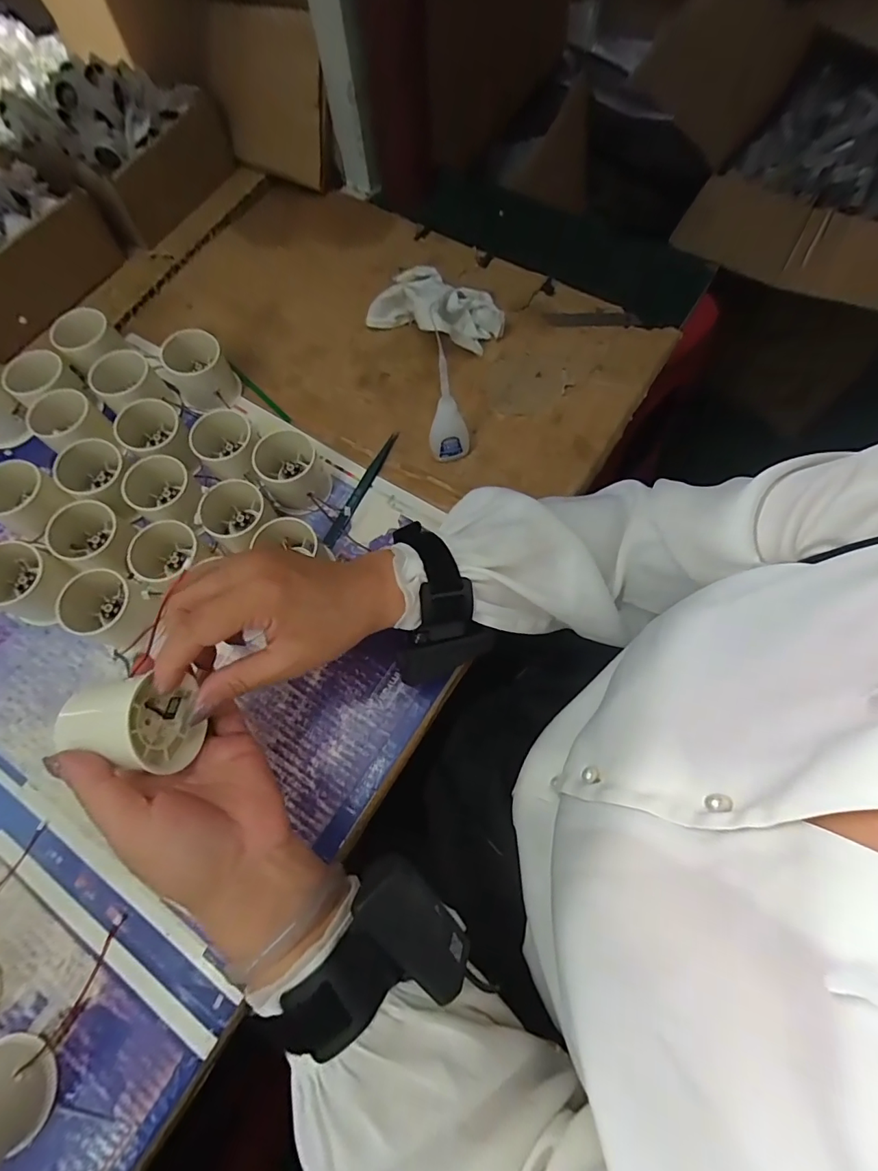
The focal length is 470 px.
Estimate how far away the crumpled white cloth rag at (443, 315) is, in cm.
47.1
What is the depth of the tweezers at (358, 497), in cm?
42.8
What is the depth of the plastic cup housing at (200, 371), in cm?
43.2
